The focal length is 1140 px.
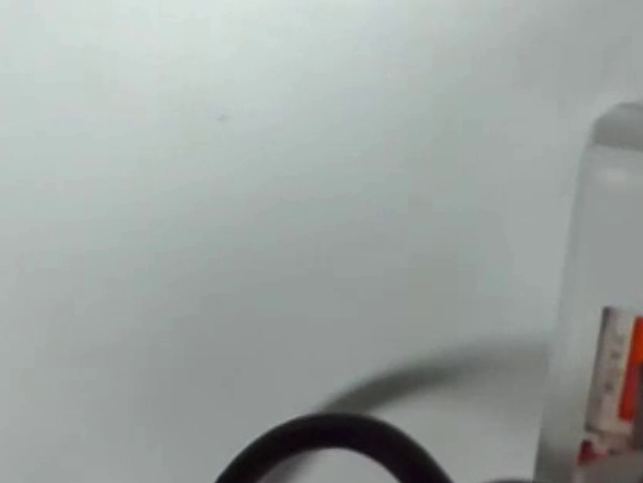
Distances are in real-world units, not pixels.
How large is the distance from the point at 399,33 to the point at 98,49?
2.51 inches

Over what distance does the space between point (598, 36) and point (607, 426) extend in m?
0.073

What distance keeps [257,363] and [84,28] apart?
0.078m

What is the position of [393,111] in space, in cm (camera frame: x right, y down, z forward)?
(1.5, -2.6, 22.9)

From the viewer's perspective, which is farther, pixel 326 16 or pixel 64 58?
pixel 64 58

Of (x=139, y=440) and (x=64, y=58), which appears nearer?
(x=64, y=58)

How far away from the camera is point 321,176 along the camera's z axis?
23.8cm

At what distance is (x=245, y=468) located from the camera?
0.785 feet

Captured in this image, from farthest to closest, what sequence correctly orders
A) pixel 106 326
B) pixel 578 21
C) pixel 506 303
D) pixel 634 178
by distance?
pixel 106 326 → pixel 506 303 → pixel 578 21 → pixel 634 178

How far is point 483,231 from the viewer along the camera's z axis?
23.0 centimetres

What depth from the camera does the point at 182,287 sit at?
0.256 metres

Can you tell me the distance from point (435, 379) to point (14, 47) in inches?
4.39

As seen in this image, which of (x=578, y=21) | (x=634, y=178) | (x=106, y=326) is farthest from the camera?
(x=106, y=326)

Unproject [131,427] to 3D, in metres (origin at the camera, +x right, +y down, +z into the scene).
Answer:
(-0.043, 0.043, 0.272)

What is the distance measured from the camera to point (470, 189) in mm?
228

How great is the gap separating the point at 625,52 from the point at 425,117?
0.135 ft

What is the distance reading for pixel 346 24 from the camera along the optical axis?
0.227 m

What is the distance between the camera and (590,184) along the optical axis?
0.597 ft

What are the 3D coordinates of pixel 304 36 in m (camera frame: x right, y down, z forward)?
(-0.003, -0.040, 0.230)

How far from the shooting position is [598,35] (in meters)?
0.211

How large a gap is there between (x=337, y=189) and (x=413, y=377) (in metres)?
0.044

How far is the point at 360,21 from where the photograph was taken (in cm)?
22.6
